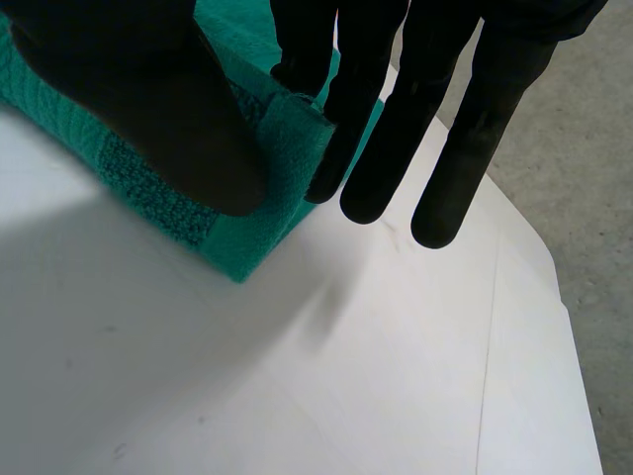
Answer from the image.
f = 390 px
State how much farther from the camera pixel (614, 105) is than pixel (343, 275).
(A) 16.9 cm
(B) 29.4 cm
B
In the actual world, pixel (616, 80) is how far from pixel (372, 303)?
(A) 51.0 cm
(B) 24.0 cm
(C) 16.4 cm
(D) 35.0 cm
A
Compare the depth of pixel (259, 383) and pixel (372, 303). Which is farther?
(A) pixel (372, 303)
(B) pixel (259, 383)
A
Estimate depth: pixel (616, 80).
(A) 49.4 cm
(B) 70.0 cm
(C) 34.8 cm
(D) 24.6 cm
A
